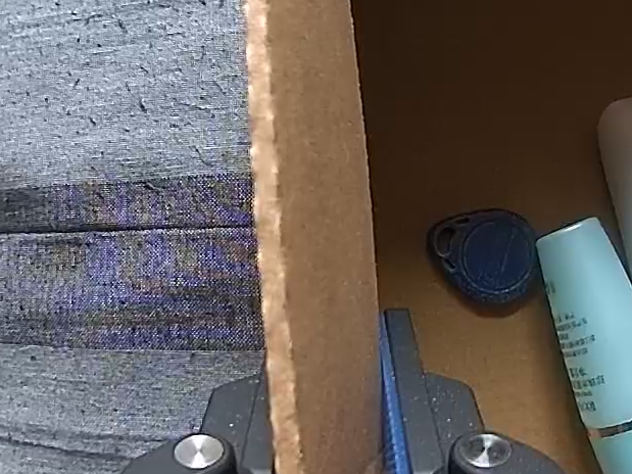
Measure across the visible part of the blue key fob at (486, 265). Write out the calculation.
True size ≈ 2.9 cm
Edge pixels: (473, 212), (497, 310)
Apparent size = √((497 − 473)² + (310 − 212)²) = 101 px
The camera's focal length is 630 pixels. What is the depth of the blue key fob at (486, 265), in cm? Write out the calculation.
Distance = focal length × true size ÷ apparent size = 630 × 2.9 ÷ 101 = 18.1 cm
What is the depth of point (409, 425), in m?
0.086
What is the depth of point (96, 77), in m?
0.202
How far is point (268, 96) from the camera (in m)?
0.077
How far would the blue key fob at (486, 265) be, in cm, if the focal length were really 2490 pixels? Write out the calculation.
Distance = focal length × true size ÷ apparent size = 2490 × 2.9 ÷ 101 = 71.5 cm
